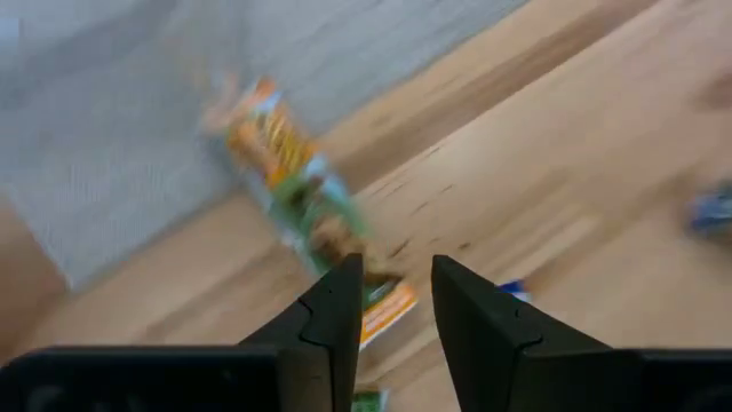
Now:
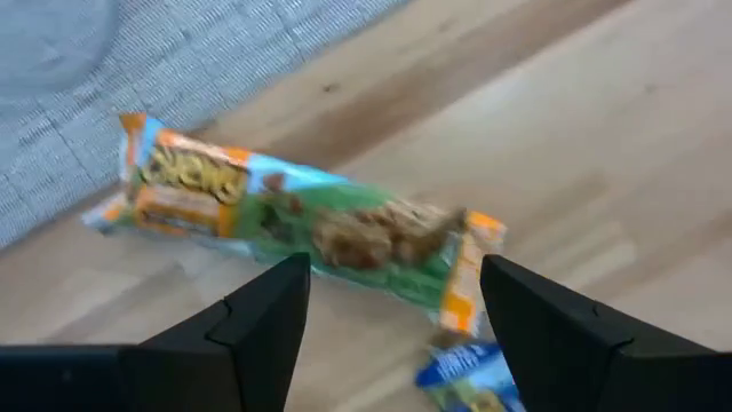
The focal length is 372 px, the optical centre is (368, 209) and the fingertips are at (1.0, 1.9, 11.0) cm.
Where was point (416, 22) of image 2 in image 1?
[435, 77]
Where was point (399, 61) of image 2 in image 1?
[424, 103]
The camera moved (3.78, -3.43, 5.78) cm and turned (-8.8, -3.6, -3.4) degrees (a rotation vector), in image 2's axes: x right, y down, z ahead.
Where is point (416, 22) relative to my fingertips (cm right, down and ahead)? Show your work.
Match in image 1: (435, 77)
Lens distortion: small
With the camera's turn undone = (435, 77) rotated by (8.8, 3.6, 3.4) degrees = (475, 11)
Parallax in x = 475 - 416 = 59 px
Pixels from centre = 475 - 368 = 107 px
Depth = (focal length * move right - pixels from centre * move ahead) / parallax = (372 * 3.78 - 107 * 5.78) / 59 = (1406.16 - 618.46) / 59 = 787.7 / 59 = 13.4 cm
Right of the camera = (x - centre x) * depth / focal length = (416 - 368) * 13.4 / 372 = 1.7 cm
Down from the camera = (y - centre y) * depth / focal length = (22 - 209) * 13.4 / 372 = -6.7 cm
Offset = (right, down, depth) - fingertips = (1.7, -6.7, 13.4) - (1.0, 1.9, 11.0) = (0.7, -8.6, 2.4) cm
If I closed now, would that point be between the fingertips? no
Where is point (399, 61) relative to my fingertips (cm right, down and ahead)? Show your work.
Match in image 1: (424, 103)
Lens distortion: small
With the camera's turn undone = (424, 103) rotated by (8.8, 3.6, 3.4) degrees = (461, 41)
Parallax in x = 461 - 399 = 62 px
Pixels from centre = 461 - 368 = 93 px
Depth = (focal length * move right - pixels from centre * move ahead) / parallax = (372 * 3.78 - 93 * 5.78) / 62 = (1406.16 - 537.54) / 62 = 868.62 / 62 = 14.0 cm
Right of the camera = (x - centre x) * depth / focal length = (399 - 368) * 14.0 / 372 = 1.2 cm
Down from the camera = (y - centre y) * depth / focal length = (61 - 209) * 14.0 / 372 = -5.6 cm
Offset = (right, down, depth) - fingertips = (1.2, -5.6, 14.0) - (1.0, 1.9, 11.0) = (0.2, -7.5, 3.0) cm
If I closed now, would that point be between the fingertips? no
